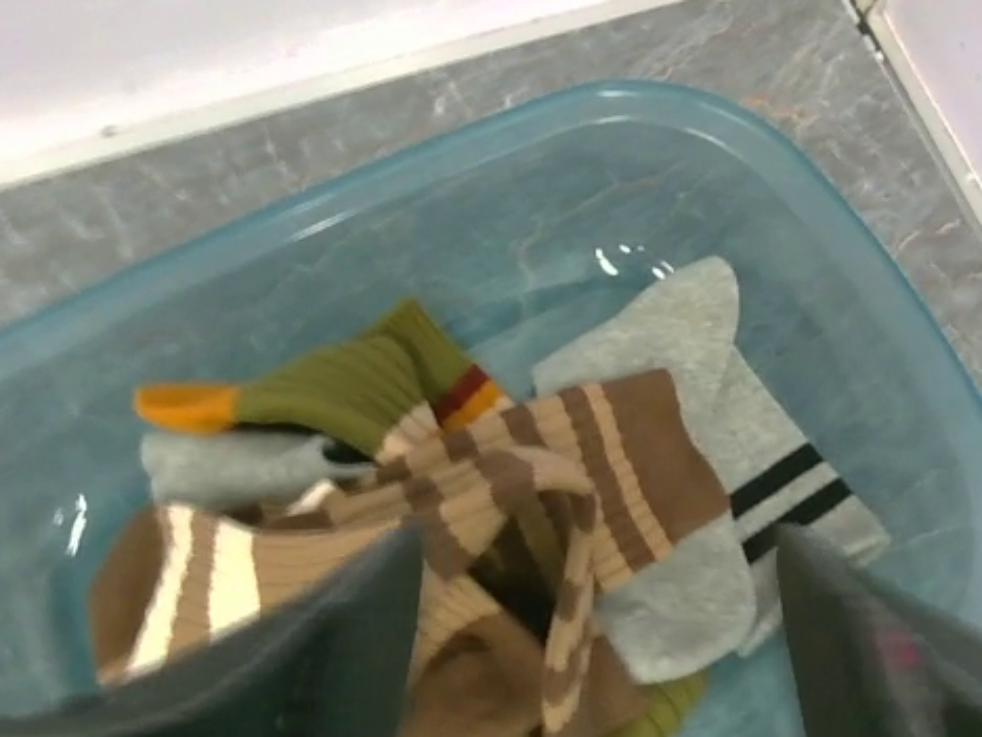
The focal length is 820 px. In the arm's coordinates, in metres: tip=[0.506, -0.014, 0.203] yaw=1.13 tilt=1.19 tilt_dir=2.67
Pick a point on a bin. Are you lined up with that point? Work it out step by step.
Bin: at (909, 345)
Where the gripper would land if lowered vertically: (575, 605)
Gap right in the picture ≈ 0.124 m
Gap up in the picture ≈ 0.097 m
Picture right, in the arm's axes = (cos(yaw), sin(yaw)) = (cos(1.13), sin(1.13)) = (0.427, 0.904)
Picture up, in the arm's axes = (-sin(yaw), cos(yaw)) = (-0.904, 0.427)
Move = gap right * picture right + gap up * picture up = 0.124 * (0.427, 0.904) + 0.097 * (-0.904, 0.427) = (-0.035, 0.154) m
Goal = tip + move = (0.506, -0.014) + (-0.035, 0.154) = (0.471, 0.140) m
Length of the move = sqrt((-0.035)^2 + 0.154^2) = 0.158 m
Lined up (within 0.02 m)? 0.158 >= 0.02, so no
